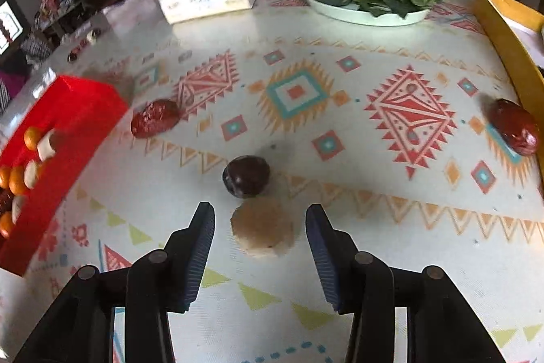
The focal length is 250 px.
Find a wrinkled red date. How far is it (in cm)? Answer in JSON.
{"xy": [159, 116], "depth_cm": 18.4}
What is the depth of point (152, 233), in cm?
14.7
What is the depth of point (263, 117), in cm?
18.3
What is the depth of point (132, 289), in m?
0.061
